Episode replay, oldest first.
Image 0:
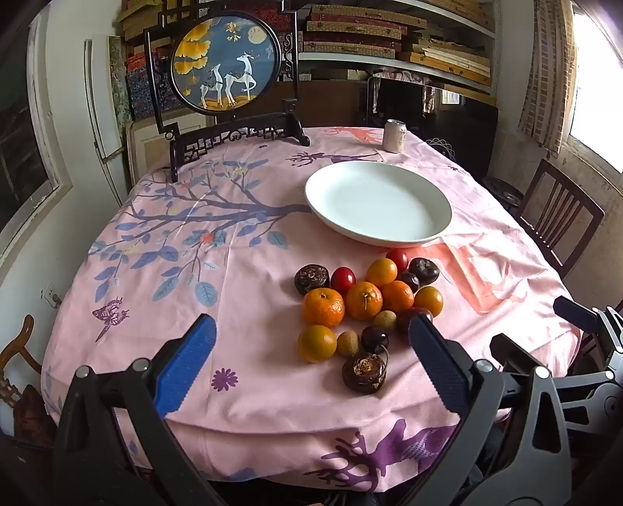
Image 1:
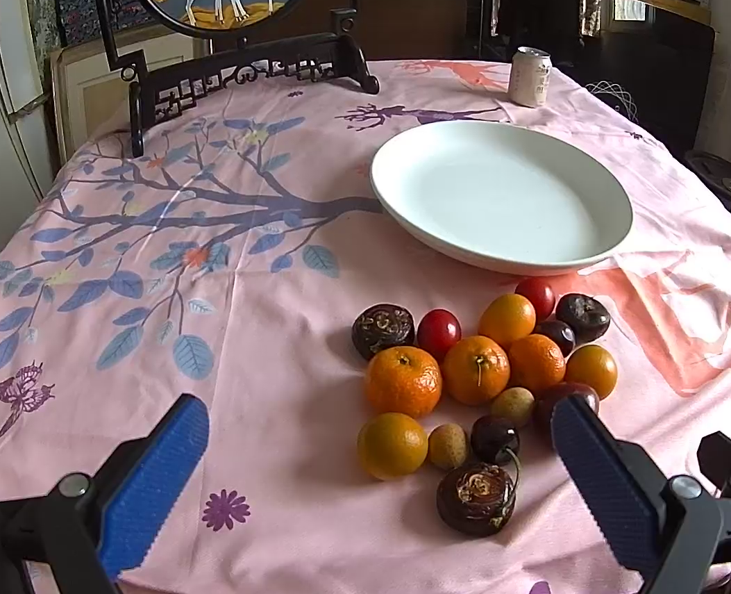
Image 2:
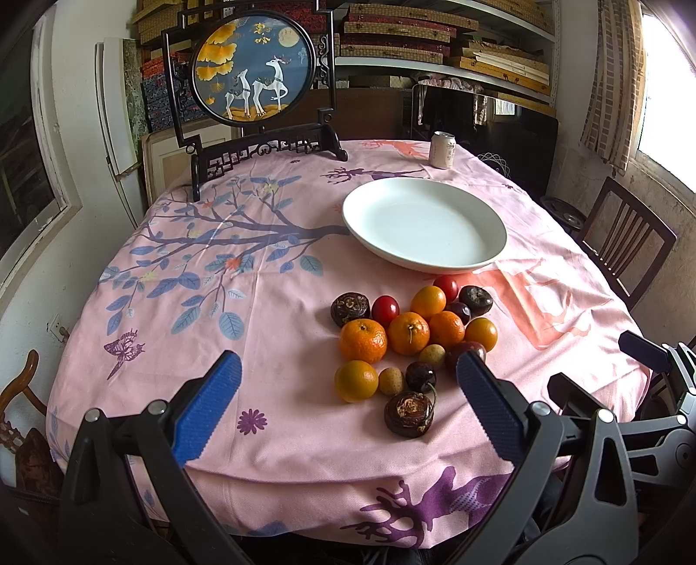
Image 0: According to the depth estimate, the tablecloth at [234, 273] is 29.5 cm from the camera.
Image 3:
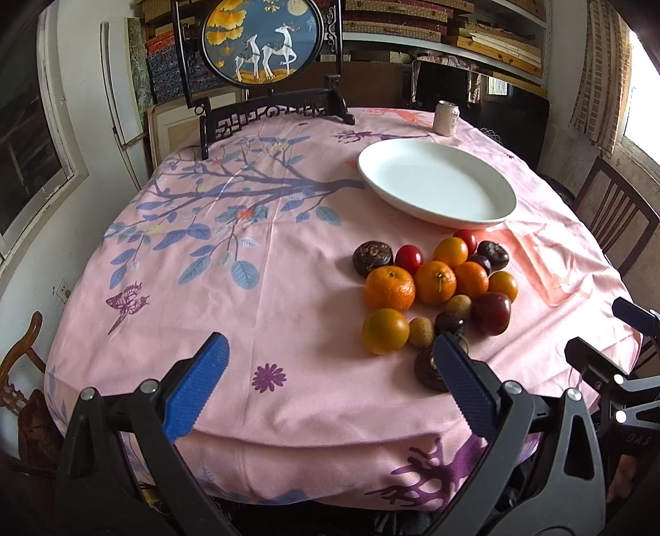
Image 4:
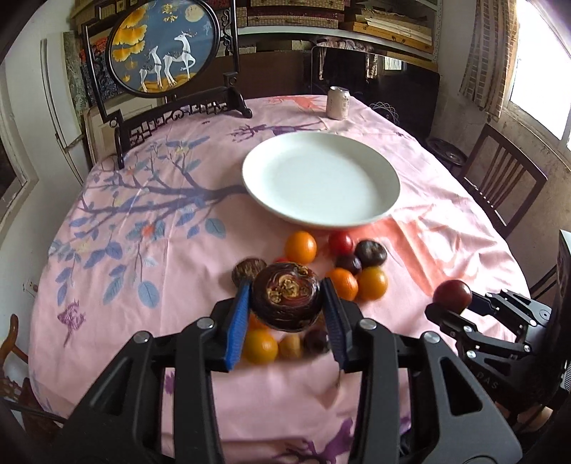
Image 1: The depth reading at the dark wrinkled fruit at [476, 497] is 18.7 cm.
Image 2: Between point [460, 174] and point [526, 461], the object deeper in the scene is point [460, 174].
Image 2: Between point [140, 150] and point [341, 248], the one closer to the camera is point [341, 248].
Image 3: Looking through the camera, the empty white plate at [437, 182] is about 36.6 cm away.
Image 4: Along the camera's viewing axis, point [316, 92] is 112.5 cm out.
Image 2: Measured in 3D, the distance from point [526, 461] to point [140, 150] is 179.9 cm.
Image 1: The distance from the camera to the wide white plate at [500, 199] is 39.3 cm.
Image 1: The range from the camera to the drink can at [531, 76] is 55.8 cm.
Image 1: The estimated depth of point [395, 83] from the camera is 65.2 cm.
